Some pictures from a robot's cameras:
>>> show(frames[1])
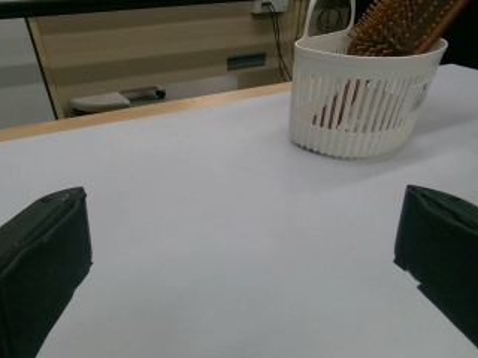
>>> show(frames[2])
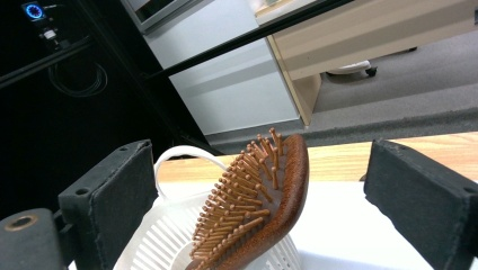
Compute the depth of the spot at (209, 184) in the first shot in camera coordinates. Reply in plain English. That's 30 centimeters.
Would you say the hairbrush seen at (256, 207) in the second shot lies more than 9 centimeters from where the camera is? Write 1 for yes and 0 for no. 1
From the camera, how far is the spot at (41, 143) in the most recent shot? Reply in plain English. Around 116 centimeters.
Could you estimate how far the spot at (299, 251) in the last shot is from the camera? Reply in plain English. Roughly 26 centimeters from the viewpoint.
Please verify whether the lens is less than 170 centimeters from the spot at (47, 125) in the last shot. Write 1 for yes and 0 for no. 1
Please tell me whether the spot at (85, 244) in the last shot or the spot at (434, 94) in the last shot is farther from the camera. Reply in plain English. The spot at (434, 94) in the last shot is farther.
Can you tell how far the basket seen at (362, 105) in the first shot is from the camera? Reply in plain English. Close to 30 centimeters.
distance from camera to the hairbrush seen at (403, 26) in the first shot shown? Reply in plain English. 34 centimeters, roughly.
